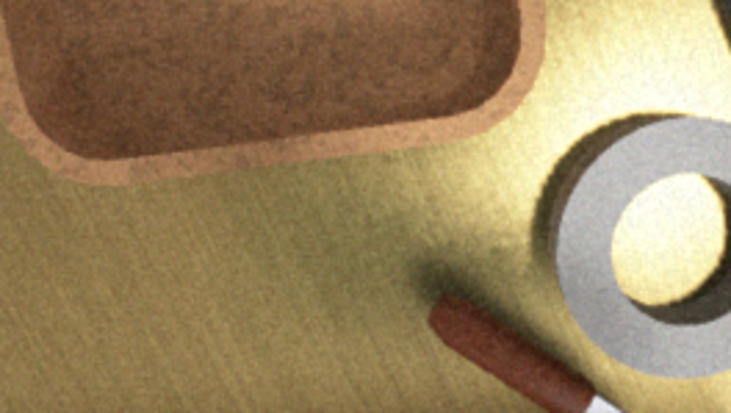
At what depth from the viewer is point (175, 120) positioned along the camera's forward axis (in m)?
0.216

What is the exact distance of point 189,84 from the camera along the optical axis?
8.47 inches

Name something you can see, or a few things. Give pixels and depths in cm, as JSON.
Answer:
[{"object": "plug", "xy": [527, 370], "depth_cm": 20.5}]

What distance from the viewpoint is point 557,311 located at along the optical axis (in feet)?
0.708

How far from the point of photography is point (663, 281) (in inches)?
8.37
